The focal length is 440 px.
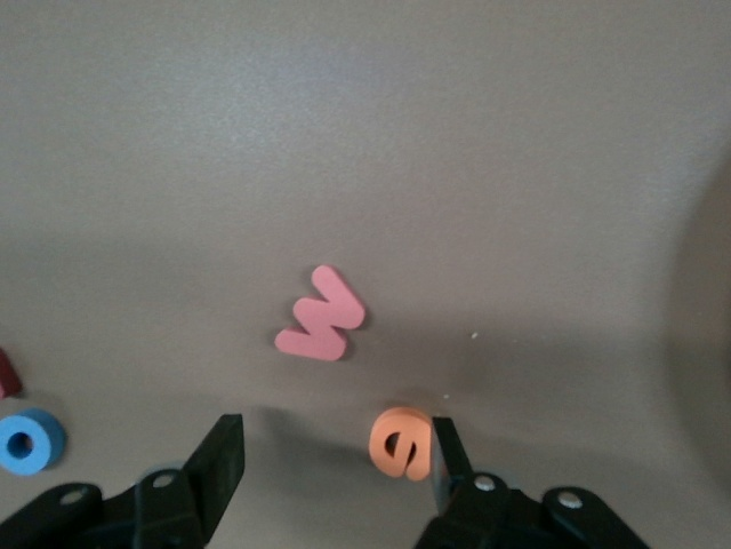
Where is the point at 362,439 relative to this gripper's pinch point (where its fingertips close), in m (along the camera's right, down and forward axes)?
(0.009, 0.004, 0.009)

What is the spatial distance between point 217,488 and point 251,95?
0.437 ft

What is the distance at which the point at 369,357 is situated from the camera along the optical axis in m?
0.17

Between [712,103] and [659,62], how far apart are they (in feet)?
0.08

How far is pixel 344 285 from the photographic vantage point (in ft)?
0.53

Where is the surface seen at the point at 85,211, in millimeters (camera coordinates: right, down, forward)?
(-110, -25, 170)

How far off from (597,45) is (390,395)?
0.15 meters

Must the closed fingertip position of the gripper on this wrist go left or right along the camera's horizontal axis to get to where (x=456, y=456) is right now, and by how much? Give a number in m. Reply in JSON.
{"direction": "right", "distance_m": 0.036}

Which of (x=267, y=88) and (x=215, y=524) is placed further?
(x=267, y=88)

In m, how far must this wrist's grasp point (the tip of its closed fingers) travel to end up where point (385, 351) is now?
0.04

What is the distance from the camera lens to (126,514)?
107mm

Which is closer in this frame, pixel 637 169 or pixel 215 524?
pixel 215 524

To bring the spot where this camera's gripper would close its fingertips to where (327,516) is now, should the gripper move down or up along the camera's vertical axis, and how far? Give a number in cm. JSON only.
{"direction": "down", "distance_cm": 3.7}

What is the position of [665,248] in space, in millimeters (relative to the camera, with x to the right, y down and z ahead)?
(107, -10, 158)

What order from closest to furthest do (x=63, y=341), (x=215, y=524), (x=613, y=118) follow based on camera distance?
(x=215, y=524) < (x=613, y=118) < (x=63, y=341)

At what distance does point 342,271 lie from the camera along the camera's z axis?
0.17 metres

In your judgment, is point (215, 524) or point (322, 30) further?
point (322, 30)

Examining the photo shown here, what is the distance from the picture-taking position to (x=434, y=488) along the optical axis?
0.466 ft

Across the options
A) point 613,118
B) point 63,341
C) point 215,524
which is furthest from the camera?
point 63,341

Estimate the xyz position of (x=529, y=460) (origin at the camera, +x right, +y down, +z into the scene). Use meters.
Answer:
(0.062, 0.071, 0.169)

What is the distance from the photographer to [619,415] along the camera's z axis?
0.541 feet

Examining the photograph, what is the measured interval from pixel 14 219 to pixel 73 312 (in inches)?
1.70

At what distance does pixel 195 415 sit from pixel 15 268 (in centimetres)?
9.3

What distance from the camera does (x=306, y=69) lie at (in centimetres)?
16.0

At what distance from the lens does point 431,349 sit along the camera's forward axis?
0.549 ft

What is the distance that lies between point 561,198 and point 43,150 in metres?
0.20

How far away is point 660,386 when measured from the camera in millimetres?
163
